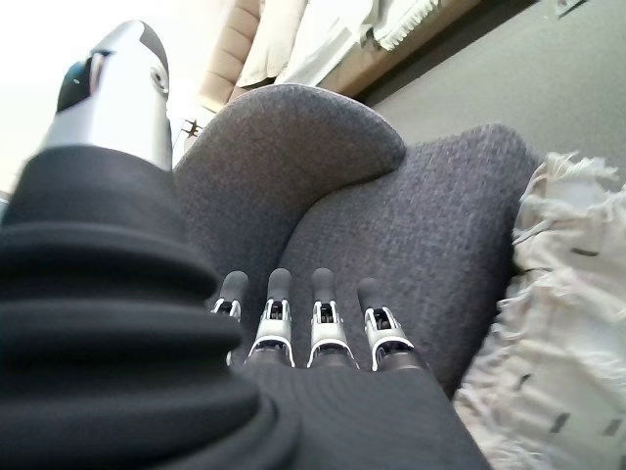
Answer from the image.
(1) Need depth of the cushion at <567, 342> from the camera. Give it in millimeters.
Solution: 291 millimeters, roughly.
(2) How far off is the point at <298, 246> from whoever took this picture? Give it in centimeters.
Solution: Approximately 78.4 centimeters.
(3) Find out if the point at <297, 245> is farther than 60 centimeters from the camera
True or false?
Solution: True
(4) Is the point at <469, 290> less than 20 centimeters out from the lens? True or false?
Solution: False
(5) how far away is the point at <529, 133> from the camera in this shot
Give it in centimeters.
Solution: It's roughly 75.6 centimeters from the lens.
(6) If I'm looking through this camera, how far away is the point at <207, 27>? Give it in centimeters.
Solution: Its depth is about 195.5 centimeters.
